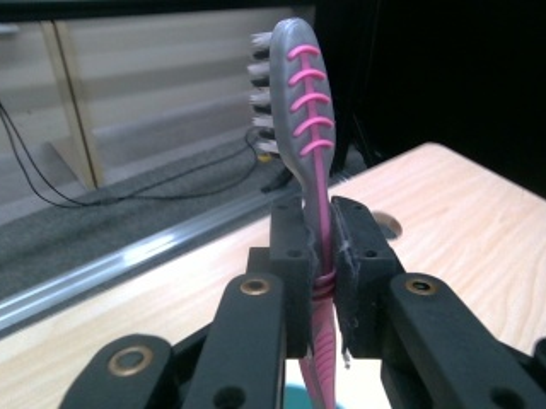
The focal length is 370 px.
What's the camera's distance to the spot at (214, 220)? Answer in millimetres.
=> About 1331 mm.
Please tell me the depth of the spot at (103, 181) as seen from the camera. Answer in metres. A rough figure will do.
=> About 1.43 m from the camera.
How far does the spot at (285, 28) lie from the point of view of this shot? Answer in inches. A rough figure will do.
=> Roughly 3 in from the viewpoint.
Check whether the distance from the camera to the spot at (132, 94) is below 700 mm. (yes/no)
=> no
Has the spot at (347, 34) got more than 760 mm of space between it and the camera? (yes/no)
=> yes
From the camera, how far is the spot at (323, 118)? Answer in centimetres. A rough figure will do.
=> Its depth is about 9 cm.
